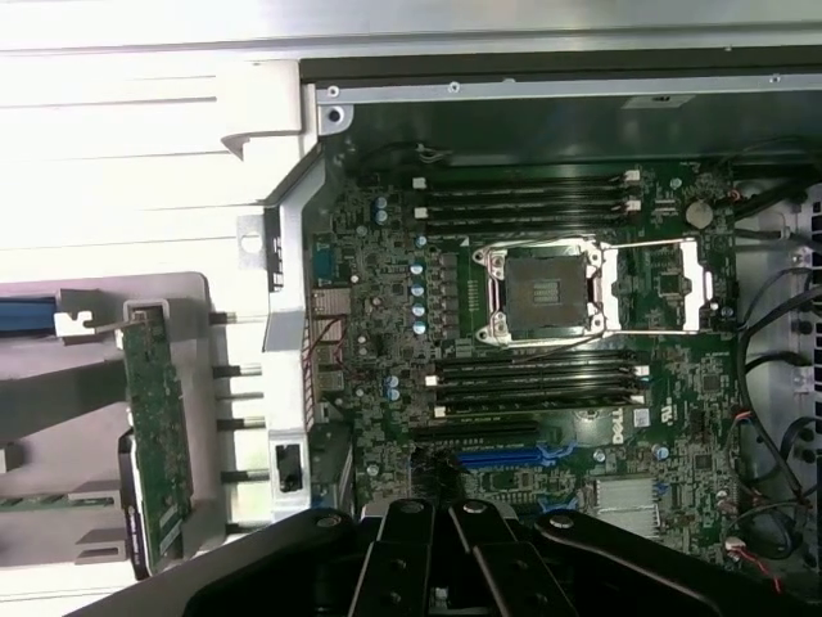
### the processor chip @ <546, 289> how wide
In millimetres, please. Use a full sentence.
The physical width of the processor chip @ <546, 289> comes out to 58 millimetres.

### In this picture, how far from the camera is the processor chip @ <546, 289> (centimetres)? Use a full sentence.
The estimated depth of the processor chip @ <546, 289> from the camera is 36.0 centimetres.

